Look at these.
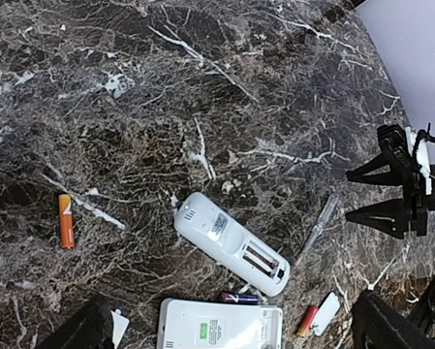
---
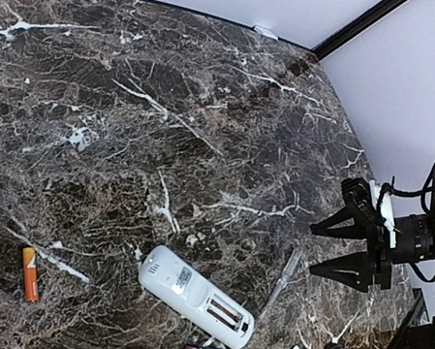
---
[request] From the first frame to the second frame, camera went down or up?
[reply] Up
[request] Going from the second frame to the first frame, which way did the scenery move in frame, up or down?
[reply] Up
